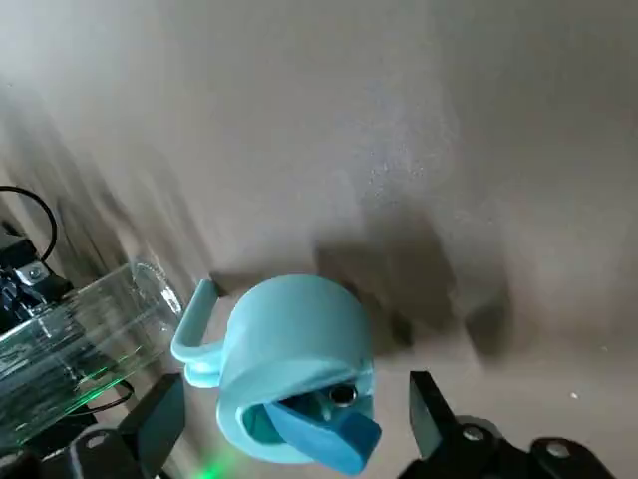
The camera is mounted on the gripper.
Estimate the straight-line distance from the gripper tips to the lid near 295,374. ~2.7 centimeters
